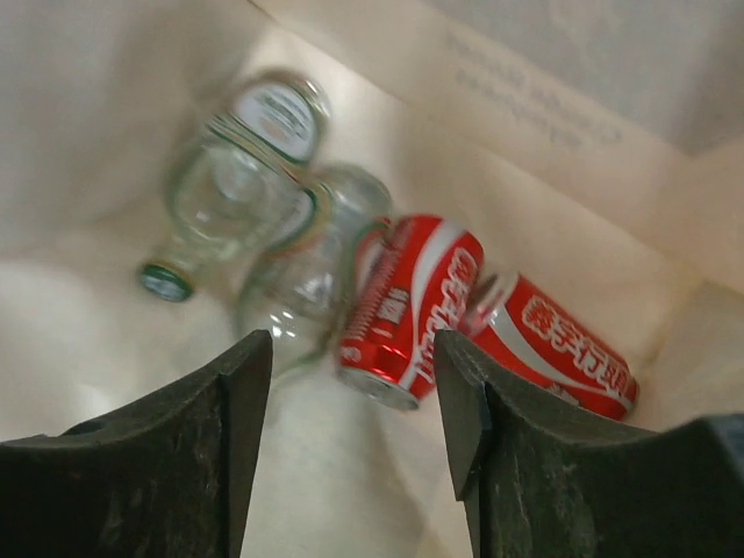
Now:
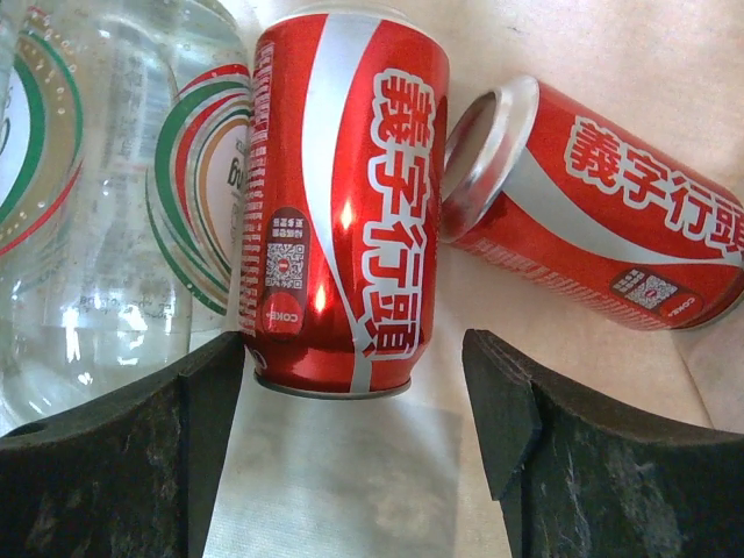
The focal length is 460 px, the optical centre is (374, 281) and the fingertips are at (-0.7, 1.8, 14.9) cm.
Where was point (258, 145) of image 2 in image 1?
[392, 256]
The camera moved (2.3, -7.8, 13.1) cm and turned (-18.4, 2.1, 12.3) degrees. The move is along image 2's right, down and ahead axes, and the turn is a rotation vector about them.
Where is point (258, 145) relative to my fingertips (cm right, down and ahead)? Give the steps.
In image 1: (392, 256)
Lens distortion: small
Without the rotation = (392, 256) rotated by (18.4, -2.1, -12.3) degrees = (353, 99)
Parallax in x = 353 - 258 = 95 px
Pixels from centre = 353 - 374 = -21 px
Depth = (focal length × move right - pixels from centre × move ahead) / parallax = (460 × 2.3 - (-21) × 13.1) / 95 = (1058 - (-275.1)) / 95 = 1333.1 / 95 = 14.0 cm
Right of the camera = (x - centre x) × depth / focal length = (258 - 374) × 14.0 / 460 = -3.5 cm
Down from the camera = (y - centre y) × depth / focal length = (145 - 281) × 14.0 / 460 = -4.1 cm
Offset = (right, down, depth) - fingertips = (-3.5, -4.1, 14.0) - (-0.7, 1.8, 14.9) = (-2.8, -5.9, -0.9) cm
If I closed now, would that point be between the fingertips? no
